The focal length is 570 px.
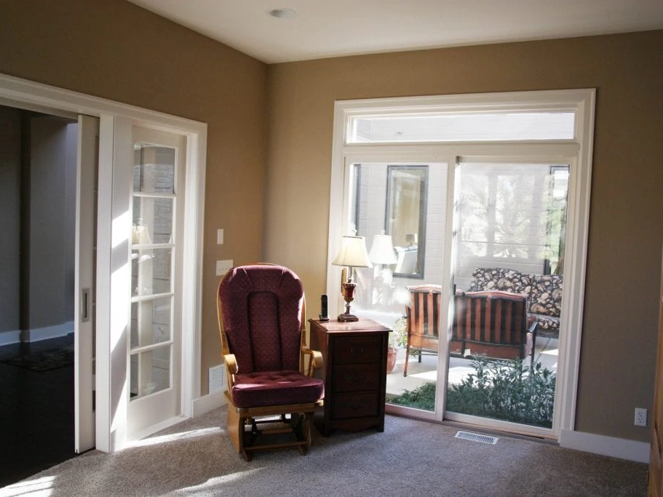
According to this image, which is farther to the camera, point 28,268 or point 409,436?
point 28,268

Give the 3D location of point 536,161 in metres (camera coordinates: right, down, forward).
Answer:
(1.40, -0.59, 3.88)

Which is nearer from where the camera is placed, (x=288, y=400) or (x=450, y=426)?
(x=288, y=400)

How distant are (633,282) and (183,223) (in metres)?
3.02

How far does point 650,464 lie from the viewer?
2.61 meters

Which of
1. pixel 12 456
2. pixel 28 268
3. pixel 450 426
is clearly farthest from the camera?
pixel 28 268

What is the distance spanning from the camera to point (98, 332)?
11.4 feet

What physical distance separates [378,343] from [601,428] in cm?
155

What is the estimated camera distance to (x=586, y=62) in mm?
3656

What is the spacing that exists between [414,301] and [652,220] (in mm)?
1676

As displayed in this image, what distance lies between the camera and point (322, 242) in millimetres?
4545

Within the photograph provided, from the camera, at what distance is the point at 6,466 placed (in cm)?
321

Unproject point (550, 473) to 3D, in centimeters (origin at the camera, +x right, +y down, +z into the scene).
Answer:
(130, 134, 338)

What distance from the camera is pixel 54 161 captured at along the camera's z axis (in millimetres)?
6327

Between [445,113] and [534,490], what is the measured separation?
8.33 ft

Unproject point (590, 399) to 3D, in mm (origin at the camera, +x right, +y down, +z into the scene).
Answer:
(1703, 995, 3729)

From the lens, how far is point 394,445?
3.72 meters

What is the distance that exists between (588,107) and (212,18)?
2472 mm

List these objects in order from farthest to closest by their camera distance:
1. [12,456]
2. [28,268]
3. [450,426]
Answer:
[28,268] > [450,426] > [12,456]

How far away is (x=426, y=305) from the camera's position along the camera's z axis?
168 inches

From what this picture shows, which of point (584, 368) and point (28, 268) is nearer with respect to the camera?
point (584, 368)

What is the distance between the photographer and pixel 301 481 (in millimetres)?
3186

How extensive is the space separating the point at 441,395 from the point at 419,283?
0.84 metres
